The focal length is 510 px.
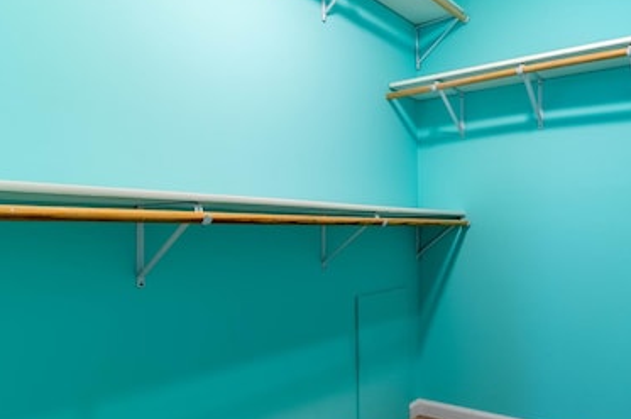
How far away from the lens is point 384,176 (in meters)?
2.90

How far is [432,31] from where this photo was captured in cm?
317

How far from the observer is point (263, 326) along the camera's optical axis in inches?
84.9

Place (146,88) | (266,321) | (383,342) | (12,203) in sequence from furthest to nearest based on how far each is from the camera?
(383,342) → (266,321) → (146,88) → (12,203)

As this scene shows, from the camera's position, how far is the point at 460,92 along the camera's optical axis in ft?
9.62

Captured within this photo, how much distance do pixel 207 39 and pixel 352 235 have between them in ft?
3.55

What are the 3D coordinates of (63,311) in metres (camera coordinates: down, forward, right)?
(0.30, 1.59, -0.72)

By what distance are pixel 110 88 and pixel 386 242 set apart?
166 cm

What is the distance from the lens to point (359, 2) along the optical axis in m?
2.78

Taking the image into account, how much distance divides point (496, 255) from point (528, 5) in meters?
1.42

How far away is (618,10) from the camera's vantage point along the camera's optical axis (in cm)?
243

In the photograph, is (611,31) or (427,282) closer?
(611,31)

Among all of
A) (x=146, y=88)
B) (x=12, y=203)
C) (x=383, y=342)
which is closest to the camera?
(x=12, y=203)

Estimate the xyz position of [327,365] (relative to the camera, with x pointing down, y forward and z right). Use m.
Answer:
(0.76, 2.44, 0.07)

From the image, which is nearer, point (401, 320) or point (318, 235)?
point (318, 235)

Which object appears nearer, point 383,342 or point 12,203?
point 12,203

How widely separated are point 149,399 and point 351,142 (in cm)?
153

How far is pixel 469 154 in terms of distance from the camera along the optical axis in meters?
2.95

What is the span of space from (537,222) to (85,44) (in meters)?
2.21

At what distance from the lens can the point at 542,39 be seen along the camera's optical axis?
105 inches

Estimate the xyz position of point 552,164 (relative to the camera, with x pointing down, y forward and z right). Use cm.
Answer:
(-25, 261, 129)

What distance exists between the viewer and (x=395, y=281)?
2937mm

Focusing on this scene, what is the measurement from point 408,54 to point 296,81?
42.8 inches
